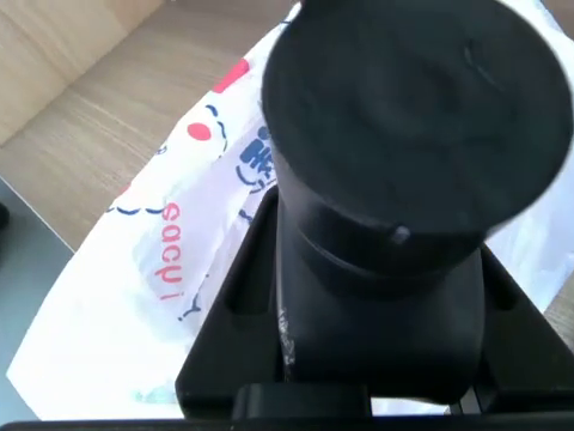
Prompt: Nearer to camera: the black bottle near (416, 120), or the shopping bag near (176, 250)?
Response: the black bottle

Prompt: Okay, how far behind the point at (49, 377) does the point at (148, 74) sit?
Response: 0.331 m

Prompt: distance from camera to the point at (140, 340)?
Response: 0.206 m

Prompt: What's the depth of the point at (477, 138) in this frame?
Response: 0.043 m

